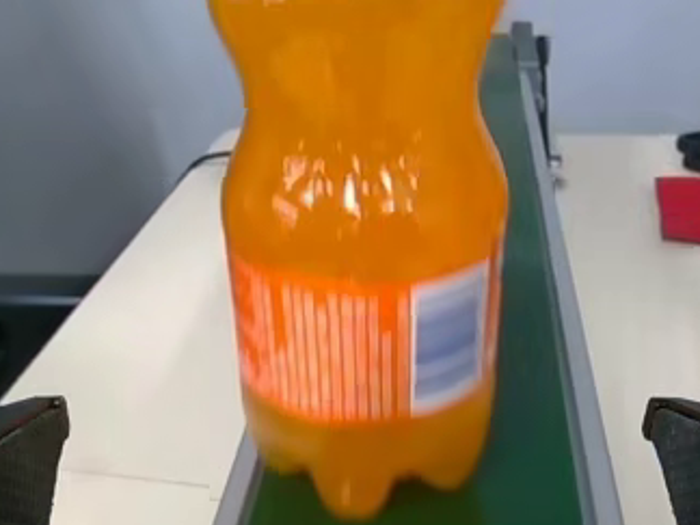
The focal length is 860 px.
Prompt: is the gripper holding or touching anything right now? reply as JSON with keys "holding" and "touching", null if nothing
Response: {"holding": null, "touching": null}

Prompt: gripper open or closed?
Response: The gripper is open, with its two fingers wide apart.

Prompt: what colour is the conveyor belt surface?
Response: dark green

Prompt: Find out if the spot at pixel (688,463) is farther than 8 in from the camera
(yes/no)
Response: No.

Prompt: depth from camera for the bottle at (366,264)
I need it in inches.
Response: In camera coordinates, the bottle at (366,264) has a depth of 6.8 in.

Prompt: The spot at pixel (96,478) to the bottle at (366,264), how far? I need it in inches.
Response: The segment joining the spot at pixel (96,478) and the bottle at (366,264) has a length of 8.1 in.

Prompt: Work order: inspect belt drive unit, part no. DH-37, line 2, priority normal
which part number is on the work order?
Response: The part number is DH-37.

